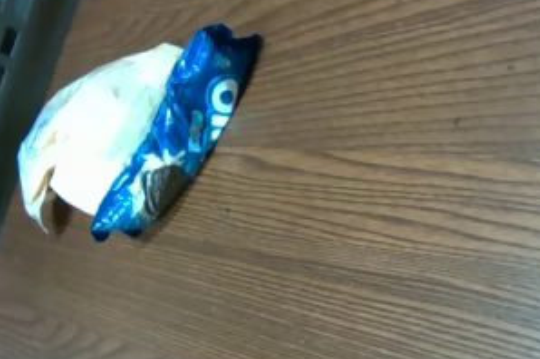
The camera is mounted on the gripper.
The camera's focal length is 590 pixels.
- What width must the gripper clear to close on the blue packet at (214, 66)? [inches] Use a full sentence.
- Measured across, the blue packet at (214, 66) comes to 1.7 inches.
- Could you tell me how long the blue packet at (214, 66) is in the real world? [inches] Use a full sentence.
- Taking its longest dimension, the blue packet at (214, 66) measures about 6.7 inches.
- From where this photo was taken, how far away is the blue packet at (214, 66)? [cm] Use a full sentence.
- In camera coordinates, the blue packet at (214, 66) has a depth of 41.6 centimeters.
